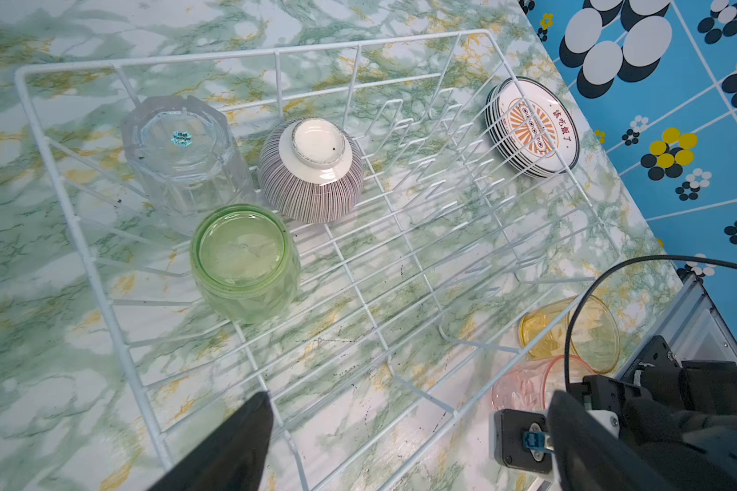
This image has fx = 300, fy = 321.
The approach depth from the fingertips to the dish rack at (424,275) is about 25.9 cm.
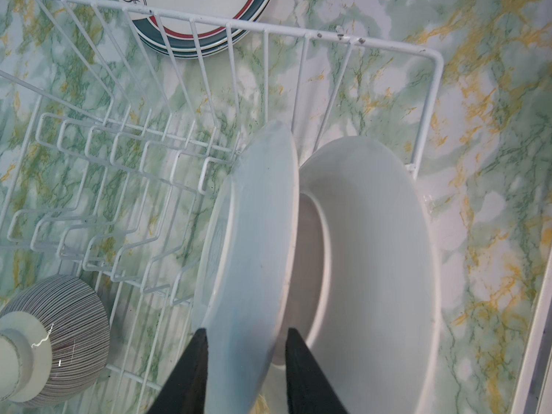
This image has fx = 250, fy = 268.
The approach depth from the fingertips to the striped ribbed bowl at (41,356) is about 7.0 cm.
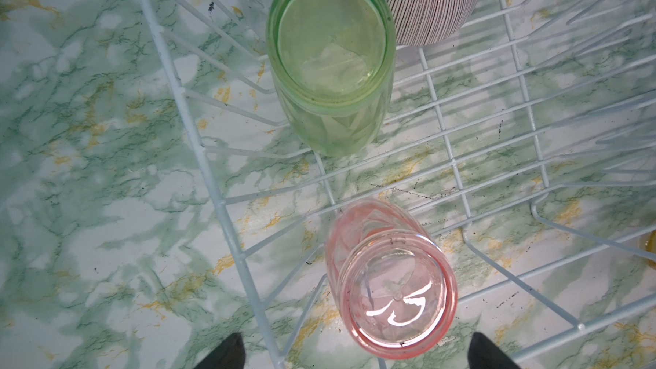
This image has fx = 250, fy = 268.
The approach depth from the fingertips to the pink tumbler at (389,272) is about 3.6 cm.
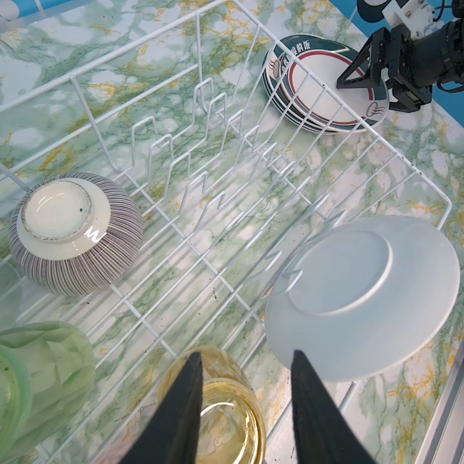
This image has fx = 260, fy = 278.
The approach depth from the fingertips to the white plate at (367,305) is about 8.2 cm.
